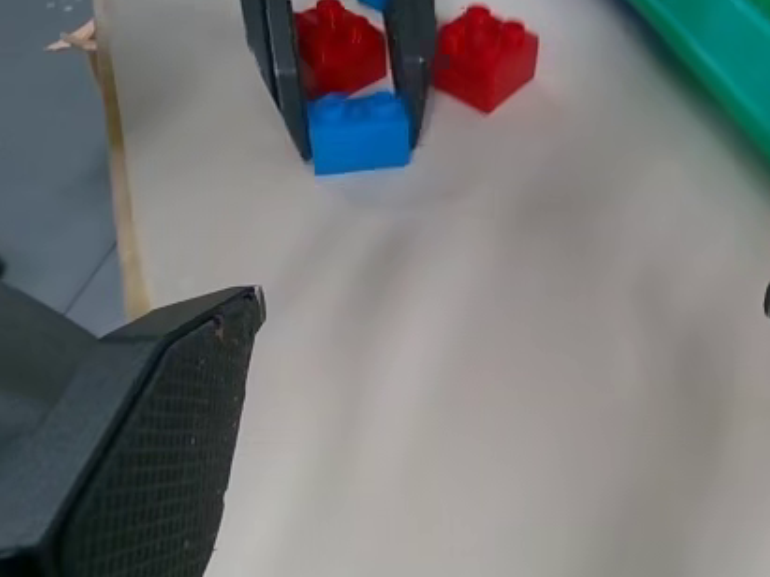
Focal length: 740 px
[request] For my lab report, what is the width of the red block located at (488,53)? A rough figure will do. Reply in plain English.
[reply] Somewhere near 4 cm.
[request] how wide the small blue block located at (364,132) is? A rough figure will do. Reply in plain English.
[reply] I'd estimate 3 cm.
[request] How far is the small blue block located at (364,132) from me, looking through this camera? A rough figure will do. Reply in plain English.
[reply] Looks like 23 cm.
